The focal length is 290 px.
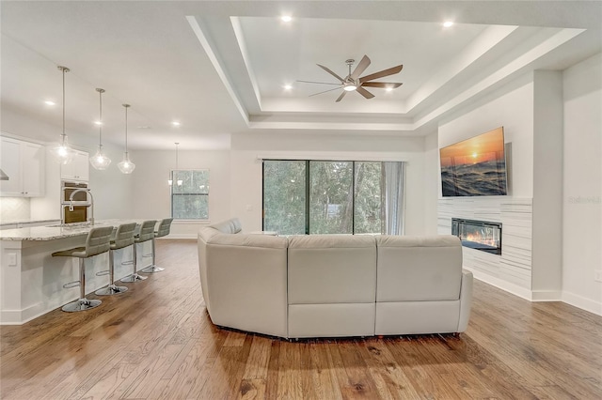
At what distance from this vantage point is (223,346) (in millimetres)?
2428

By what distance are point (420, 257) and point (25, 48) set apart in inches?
174

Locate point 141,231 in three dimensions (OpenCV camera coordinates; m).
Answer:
(-2.47, 0.49, 4.47)

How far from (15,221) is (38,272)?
122 inches

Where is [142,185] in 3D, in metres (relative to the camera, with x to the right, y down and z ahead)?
(-5.05, -0.46, 9.18)

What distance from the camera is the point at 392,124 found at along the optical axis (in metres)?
6.30

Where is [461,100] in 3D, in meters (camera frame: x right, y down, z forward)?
(2.56, -1.58, 4.59)

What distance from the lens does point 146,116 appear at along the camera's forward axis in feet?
18.0

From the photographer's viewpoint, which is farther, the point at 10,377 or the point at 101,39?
the point at 101,39

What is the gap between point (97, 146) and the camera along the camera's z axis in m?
7.43

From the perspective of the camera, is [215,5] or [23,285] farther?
[23,285]

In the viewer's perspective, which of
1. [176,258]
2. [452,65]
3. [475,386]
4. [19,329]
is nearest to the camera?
[475,386]

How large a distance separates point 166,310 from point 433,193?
227 inches

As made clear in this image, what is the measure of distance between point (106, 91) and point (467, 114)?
18.4 ft

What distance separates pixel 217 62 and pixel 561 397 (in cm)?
426

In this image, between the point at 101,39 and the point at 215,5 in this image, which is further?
the point at 101,39

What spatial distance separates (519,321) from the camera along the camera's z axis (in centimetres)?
293

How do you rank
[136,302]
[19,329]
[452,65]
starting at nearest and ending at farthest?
[19,329] < [136,302] < [452,65]

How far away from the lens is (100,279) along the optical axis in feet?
13.4

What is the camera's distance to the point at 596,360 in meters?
2.23

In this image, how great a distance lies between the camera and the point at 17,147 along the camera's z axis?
516cm

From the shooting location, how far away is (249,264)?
249 cm

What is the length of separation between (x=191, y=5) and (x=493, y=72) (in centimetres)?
383
